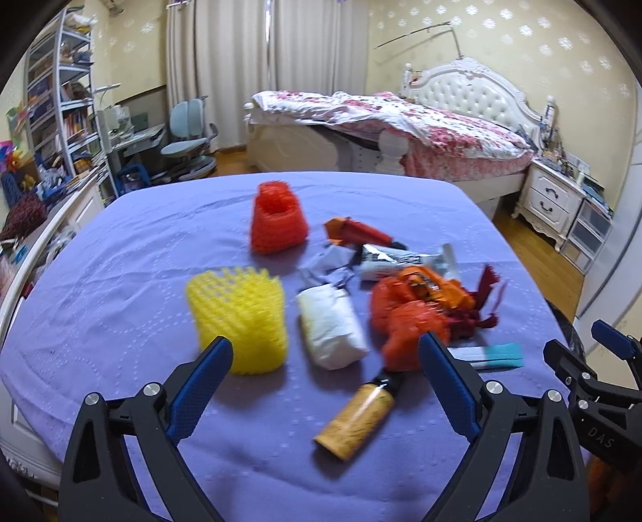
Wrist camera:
### Does the spot at (156,228) fall at a range of less than 13cm from the camera?
No

### Could you estimate how far the small yellow bottle at pixel (357,418) is from the camera?
12.0cm

### Give me the depth of the purple table at pixel (120,281).
22.0cm

### Can you tell if the spot at (238,459) is closer to the camera than the spot at (376,84)?
Yes

### Between the spot at (433,403) and the spot at (384,78), how much farther out is the latter?
244.3cm

### What's the camera depth reading for the spot at (337,474)?
10.9cm

### Tell me how far it is between the purple table at pixel (120,281) and the small yellow bottle at pixel (357,418).
28.7cm

### Guess how far the spot at (442,215) is from the lens.
32.5cm

